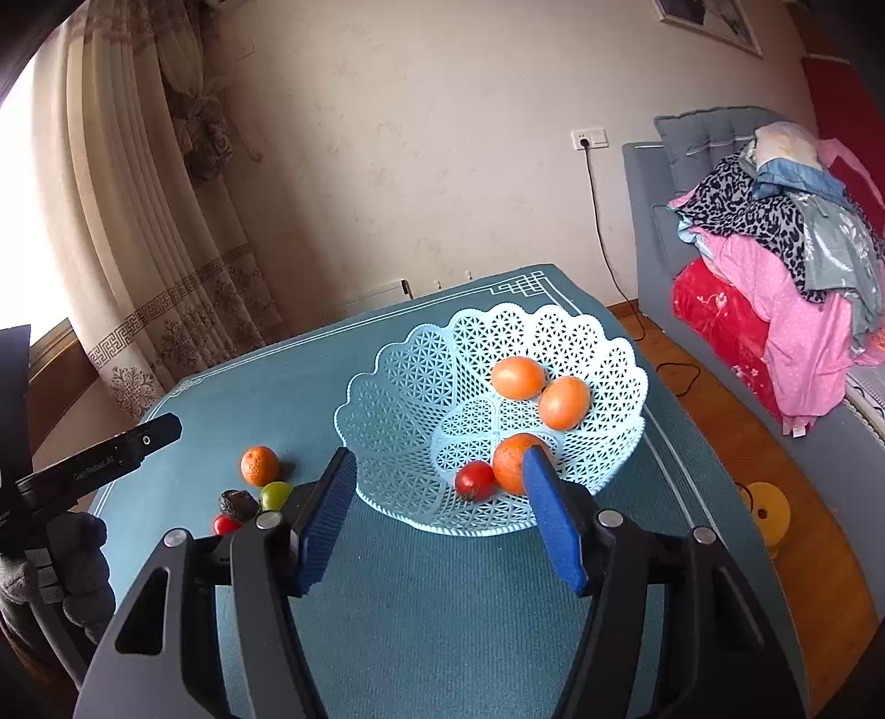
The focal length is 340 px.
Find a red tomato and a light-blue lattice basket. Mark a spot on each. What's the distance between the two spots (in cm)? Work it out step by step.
Red tomato: at (475, 480), depth ≈ 20.5 cm
Light-blue lattice basket: at (409, 381), depth ≈ 30.1 cm
Offset in the image plane ≈ 7.6 cm
Depth offset = 30.1 - 20.5 = 9.6 cm
Total distance = √(offset in the image plane² + depth offset²) = √(7.6² + 9.6²) = 12.2 cm
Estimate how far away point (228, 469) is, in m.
0.316
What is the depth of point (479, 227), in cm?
134.9
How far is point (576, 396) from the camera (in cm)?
22.5
